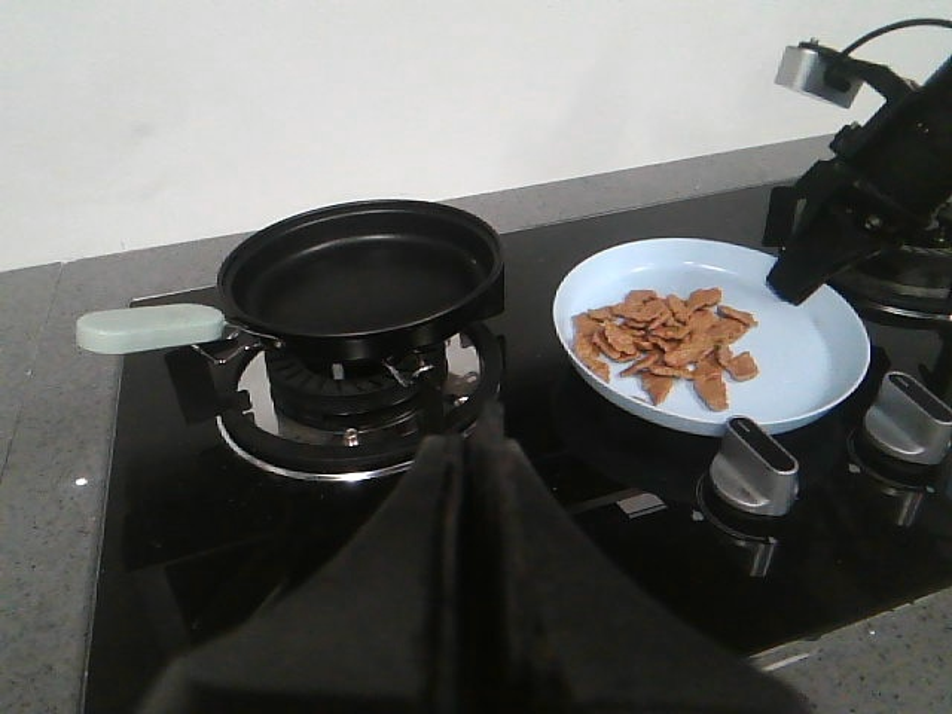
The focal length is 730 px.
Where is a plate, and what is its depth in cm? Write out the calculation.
Position in the image: (808, 345)
Endpoints: (555, 300), (861, 376)
Span in the image = √((861 - 555)² + (376 - 300)²) = 315 px
True span ≈ 18.2 cm
Depth = focal length · true span / span in the image = 730 · 18.2 / 315 = 42.2 cm
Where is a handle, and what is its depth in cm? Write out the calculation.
Position in the image: (127, 330)
Endpoints: (148, 307), (152, 349)
Span in the image = √((152 - 148)² + (349 - 307)²) = 42 px
True span ≈ 2.1 cm
Depth = focal length · true span / span in the image = 730 · 2.1 / 42 = 36.5 cm
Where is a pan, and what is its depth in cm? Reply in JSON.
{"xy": [375, 281], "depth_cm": 45.9}
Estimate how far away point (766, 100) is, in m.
0.79
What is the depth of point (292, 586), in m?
0.33
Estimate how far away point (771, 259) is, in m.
0.51
